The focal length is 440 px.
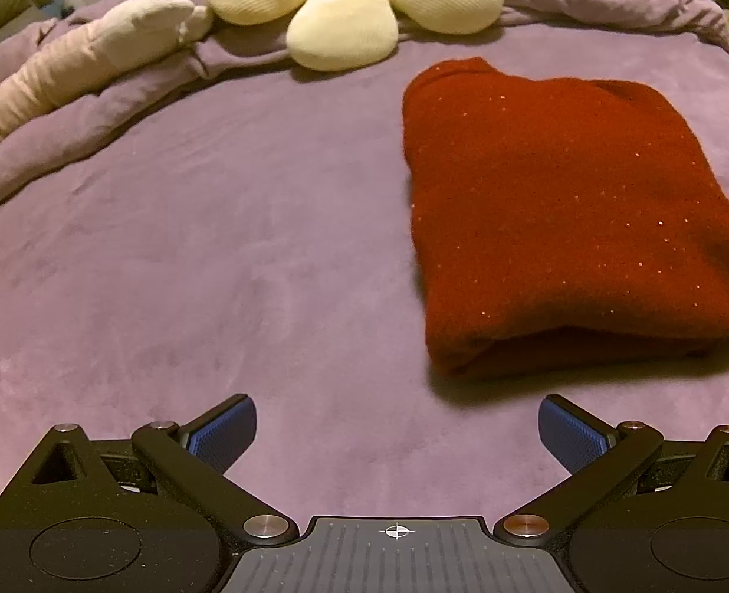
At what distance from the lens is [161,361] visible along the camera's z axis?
317 millimetres

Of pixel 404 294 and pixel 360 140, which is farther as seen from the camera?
pixel 360 140

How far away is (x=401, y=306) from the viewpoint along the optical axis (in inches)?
12.13

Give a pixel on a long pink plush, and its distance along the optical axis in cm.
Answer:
(69, 73), 56.2 cm

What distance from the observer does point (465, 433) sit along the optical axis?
242mm

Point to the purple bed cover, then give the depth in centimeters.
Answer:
(187, 268), 37.7 centimeters

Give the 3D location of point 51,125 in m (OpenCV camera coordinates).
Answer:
(-0.552, -0.291, 0.581)

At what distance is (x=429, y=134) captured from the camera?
0.311 metres

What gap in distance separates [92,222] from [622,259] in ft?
1.789

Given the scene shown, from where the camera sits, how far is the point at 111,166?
543mm

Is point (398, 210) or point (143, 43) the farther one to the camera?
point (143, 43)

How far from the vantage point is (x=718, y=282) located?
7.99 inches

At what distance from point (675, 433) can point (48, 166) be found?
2.881 feet

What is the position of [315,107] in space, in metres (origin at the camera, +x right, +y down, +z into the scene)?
(-0.065, -0.239, 0.522)

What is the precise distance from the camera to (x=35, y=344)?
0.359 meters

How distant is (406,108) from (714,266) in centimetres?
27.6

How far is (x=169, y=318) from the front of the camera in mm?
343

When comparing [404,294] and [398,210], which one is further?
[398,210]

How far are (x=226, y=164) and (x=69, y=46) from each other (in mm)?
456

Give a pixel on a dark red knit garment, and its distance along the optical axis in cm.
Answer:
[564,209], 23.2 cm
